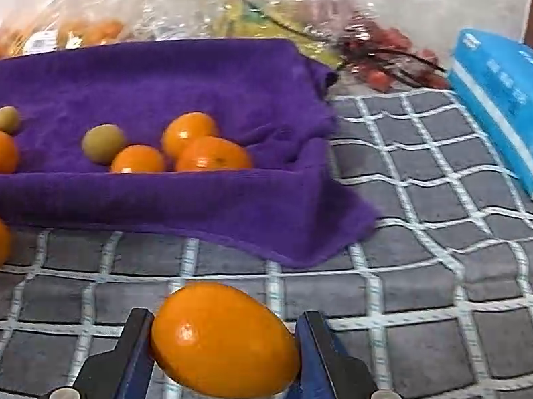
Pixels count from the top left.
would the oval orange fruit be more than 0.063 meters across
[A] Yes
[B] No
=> [B] No
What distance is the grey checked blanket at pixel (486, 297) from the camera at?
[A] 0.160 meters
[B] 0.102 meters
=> [A] 0.160 meters
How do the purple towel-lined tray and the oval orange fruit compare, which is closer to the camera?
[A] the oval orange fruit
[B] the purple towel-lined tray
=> [A] the oval orange fruit
